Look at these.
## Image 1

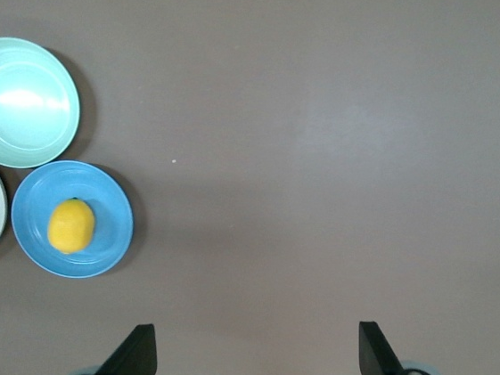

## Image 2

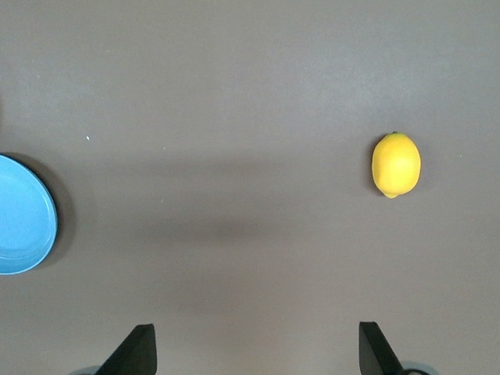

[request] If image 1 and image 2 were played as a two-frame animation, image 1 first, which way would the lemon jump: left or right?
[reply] right
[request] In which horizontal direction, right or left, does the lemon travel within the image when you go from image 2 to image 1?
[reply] left
